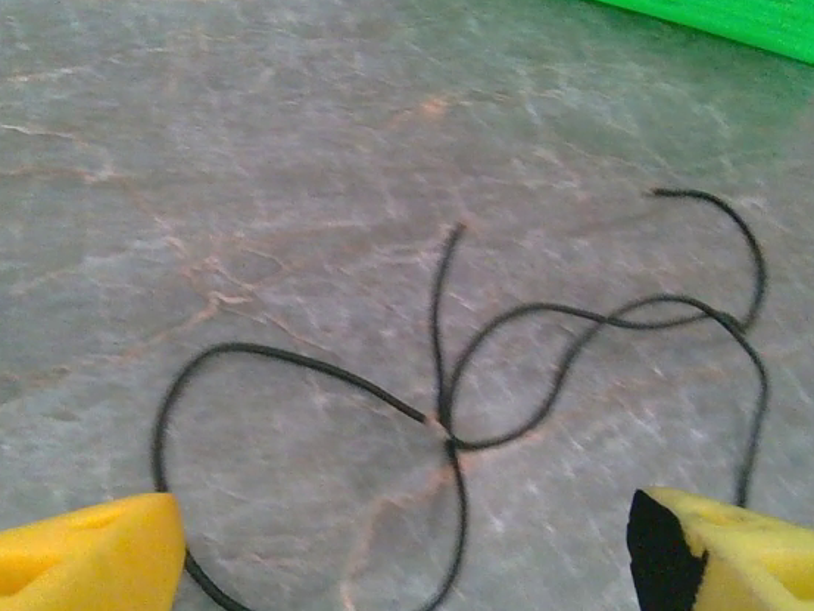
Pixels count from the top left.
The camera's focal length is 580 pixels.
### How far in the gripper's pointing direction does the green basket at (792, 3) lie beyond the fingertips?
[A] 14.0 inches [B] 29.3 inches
[A]

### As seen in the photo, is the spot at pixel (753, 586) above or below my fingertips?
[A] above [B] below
[B]

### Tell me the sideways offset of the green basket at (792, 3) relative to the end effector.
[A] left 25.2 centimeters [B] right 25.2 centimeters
[B]

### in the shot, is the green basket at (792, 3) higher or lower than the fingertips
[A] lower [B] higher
[B]

